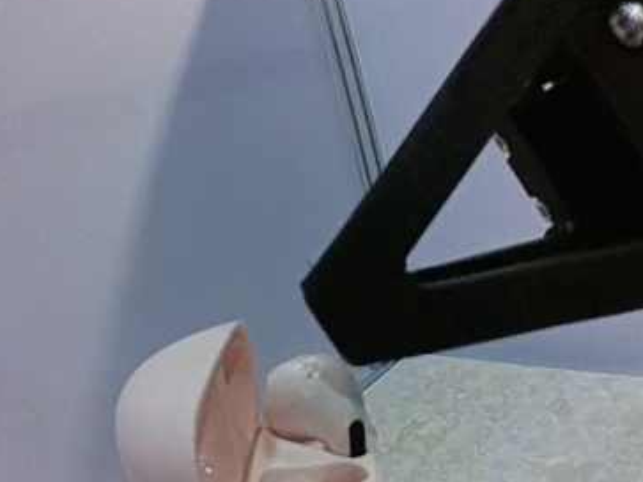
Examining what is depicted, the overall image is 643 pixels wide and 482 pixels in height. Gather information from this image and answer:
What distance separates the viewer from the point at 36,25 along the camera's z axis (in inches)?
22.64

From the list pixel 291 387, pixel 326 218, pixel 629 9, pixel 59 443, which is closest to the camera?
pixel 629 9

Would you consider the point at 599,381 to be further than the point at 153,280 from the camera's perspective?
Yes

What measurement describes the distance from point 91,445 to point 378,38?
702 millimetres

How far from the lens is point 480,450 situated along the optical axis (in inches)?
26.55

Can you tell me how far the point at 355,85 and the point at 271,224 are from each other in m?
0.279

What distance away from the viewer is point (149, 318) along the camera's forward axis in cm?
67.7

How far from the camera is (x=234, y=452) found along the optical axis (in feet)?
0.270

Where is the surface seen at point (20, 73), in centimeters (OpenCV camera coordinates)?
(-31.4, -18.0, 56.5)

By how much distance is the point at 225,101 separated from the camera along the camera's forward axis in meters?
0.770

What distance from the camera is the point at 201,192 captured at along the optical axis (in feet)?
2.425

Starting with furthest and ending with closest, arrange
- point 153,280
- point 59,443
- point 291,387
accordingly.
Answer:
point 153,280 → point 59,443 → point 291,387

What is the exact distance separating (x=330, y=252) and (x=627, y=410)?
71.6cm

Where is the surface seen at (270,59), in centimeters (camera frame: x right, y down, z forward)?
(-7.2, -25.9, 83.2)

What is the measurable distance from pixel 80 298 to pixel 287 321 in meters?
0.315

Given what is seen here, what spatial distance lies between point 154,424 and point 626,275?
69 millimetres

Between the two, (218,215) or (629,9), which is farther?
(218,215)

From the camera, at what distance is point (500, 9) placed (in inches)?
3.01

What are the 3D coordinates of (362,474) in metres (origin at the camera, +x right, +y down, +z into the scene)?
(0.006, 0.035, 0.085)

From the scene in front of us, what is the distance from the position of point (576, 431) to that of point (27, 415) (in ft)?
2.040

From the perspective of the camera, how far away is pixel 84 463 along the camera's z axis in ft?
1.977

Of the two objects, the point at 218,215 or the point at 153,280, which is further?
the point at 218,215

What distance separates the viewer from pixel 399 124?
0.929 m
